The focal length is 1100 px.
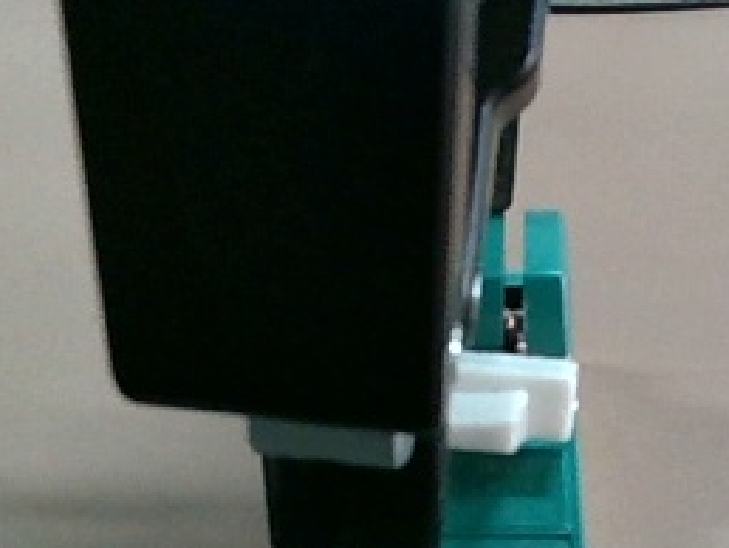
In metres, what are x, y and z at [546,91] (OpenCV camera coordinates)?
(0.069, -0.069, 0.414)

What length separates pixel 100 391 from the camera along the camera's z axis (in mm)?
250

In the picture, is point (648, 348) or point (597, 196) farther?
point (597, 196)

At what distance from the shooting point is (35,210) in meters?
0.341

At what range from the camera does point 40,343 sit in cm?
27.0

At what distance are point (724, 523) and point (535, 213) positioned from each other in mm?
68

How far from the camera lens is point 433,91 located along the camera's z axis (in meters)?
0.083

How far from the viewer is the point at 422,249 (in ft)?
0.290

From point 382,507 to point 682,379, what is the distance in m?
0.139

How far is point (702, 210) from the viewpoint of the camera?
31.5 centimetres

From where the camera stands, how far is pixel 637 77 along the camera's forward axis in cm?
42.8

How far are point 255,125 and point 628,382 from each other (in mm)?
169

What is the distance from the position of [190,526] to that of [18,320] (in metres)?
0.097

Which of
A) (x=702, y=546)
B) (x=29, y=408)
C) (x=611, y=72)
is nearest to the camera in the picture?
(x=702, y=546)

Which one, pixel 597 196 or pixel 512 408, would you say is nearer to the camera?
pixel 512 408

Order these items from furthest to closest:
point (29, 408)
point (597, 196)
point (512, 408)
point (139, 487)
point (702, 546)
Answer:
point (597, 196)
point (29, 408)
point (139, 487)
point (702, 546)
point (512, 408)

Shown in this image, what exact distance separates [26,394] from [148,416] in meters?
0.030

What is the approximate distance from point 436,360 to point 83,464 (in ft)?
0.494

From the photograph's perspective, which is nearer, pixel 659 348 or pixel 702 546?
pixel 702 546

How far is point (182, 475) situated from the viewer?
0.220 m

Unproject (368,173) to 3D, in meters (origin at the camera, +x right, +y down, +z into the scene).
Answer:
(0.001, -0.008, 0.086)

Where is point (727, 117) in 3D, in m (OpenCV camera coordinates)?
(0.131, -0.057, 0.384)

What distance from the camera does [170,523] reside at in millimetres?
208
